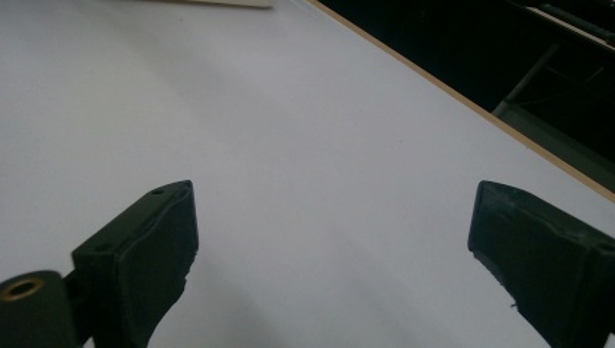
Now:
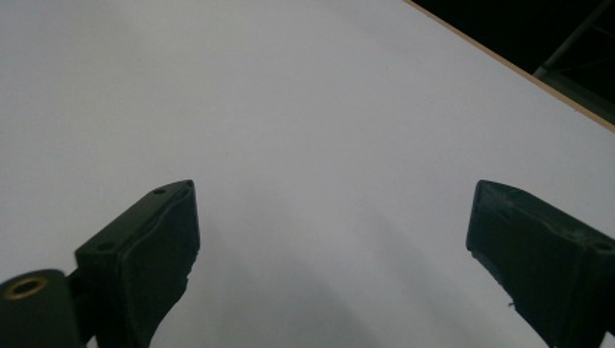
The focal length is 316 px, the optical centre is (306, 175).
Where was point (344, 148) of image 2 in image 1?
[322, 186]
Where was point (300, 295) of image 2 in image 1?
[283, 322]
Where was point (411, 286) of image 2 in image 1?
[381, 312]
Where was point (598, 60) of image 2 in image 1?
[551, 96]
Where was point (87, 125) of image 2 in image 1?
[88, 167]
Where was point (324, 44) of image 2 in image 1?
[303, 87]
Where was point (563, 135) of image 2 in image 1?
[516, 170]
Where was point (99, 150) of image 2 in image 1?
[99, 190]
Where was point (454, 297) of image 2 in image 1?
[419, 322]
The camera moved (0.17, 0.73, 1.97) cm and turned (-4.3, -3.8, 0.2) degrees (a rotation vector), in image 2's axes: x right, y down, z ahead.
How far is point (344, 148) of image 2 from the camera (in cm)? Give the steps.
Same point in image 1: (322, 186)
Lens distortion: small
Corrected for the turn = (322, 186) rotated by (4.3, 3.8, -0.2) degrees = (343, 162)
Shift in y = 162 - 148 = 14 px
Pixels from centre = 162 - 175 = -13 px
Depth = (focal length * move down - pixels from centre * move ahead) / shift = (316 * 0.73 - (-13) * 1.97) / 14 = (230.68 - (-25.61)) / 14 = 256.29 / 14 = 18.3 cm
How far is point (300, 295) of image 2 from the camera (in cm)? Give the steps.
Same point in image 1: (283, 322)
Lens distortion: small
Corrected for the turn = (283, 322) rotated by (4.3, 3.8, -0.2) degrees = (305, 294)
Shift in x = 305 - 300 = 5 px, too small to triangulate
Estimated depth ≈ 12.2 cm
